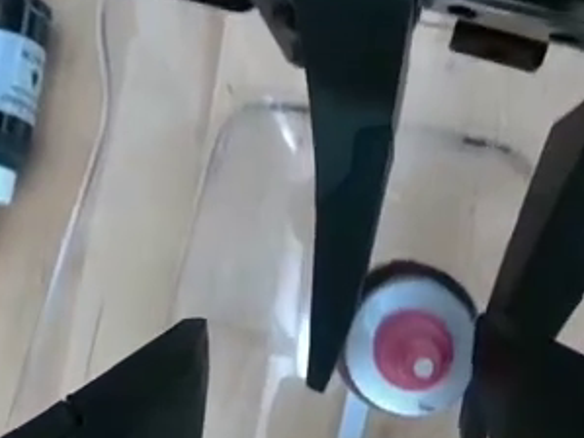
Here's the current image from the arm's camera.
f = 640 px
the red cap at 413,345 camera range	5 inches
